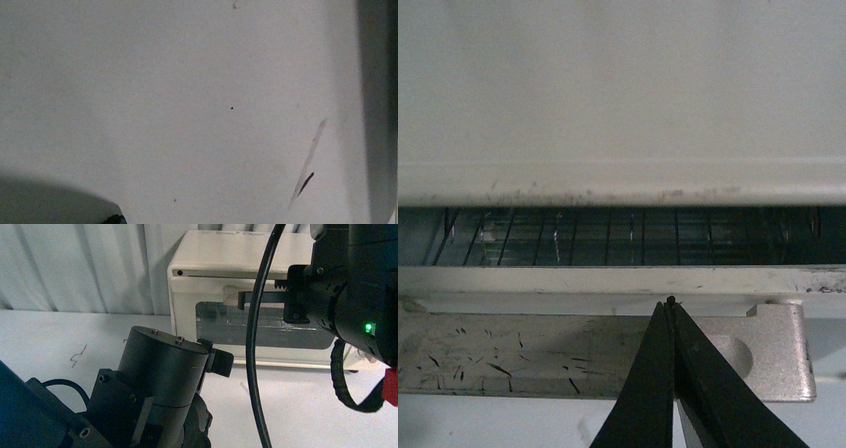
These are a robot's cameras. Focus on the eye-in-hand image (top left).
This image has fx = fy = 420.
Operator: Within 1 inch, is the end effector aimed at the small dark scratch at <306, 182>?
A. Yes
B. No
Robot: B. No
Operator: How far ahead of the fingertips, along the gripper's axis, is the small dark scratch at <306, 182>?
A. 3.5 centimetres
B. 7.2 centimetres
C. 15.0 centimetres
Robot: B. 7.2 centimetres
